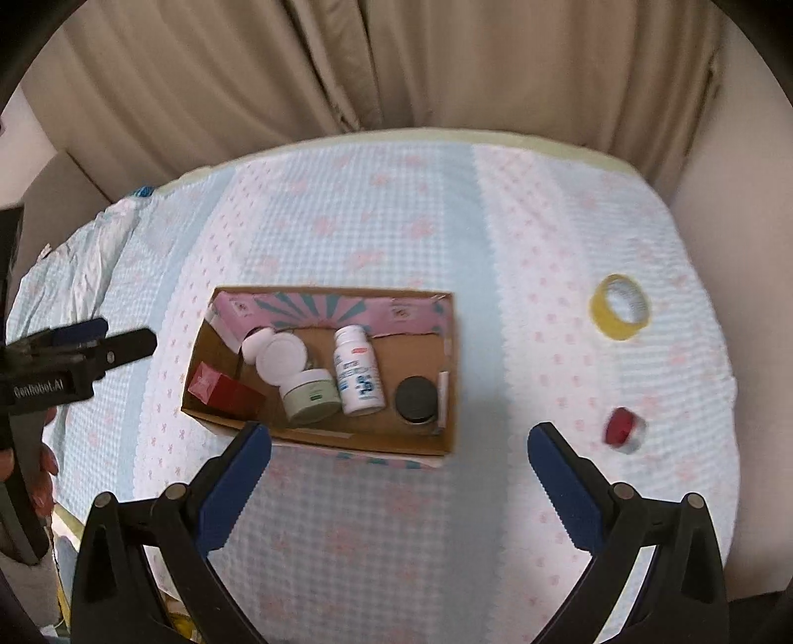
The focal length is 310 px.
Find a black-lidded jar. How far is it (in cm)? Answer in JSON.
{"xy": [418, 399], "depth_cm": 30.9}
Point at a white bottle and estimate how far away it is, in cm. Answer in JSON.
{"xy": [357, 376], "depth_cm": 31.5}
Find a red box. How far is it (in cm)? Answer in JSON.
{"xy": [223, 391], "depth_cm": 27.7}
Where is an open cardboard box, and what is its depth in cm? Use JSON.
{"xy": [448, 376], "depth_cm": 27.2}
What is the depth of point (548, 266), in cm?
39.0
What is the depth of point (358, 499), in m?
0.30
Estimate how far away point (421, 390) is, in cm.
31.3
